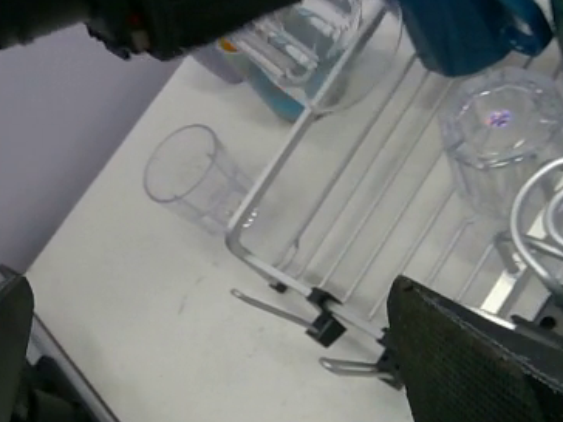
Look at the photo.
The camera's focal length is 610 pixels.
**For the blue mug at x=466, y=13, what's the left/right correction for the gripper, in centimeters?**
right 17.6 centimeters

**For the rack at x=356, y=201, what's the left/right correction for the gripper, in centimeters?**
right 12.7 centimeters

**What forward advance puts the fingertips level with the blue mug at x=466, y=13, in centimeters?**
around 28.7 centimeters

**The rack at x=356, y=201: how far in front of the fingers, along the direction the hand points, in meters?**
around 0.261 meters

